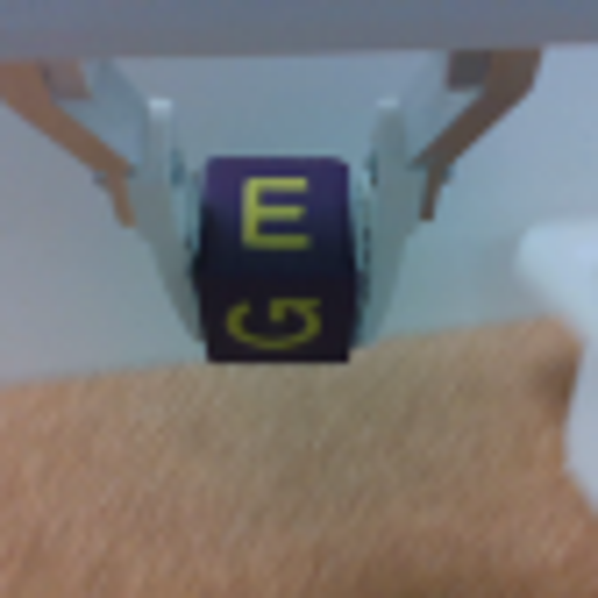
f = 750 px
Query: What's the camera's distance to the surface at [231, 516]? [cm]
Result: 34.9
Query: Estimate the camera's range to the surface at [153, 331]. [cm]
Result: 40.8
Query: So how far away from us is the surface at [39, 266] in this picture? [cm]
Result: 39.0
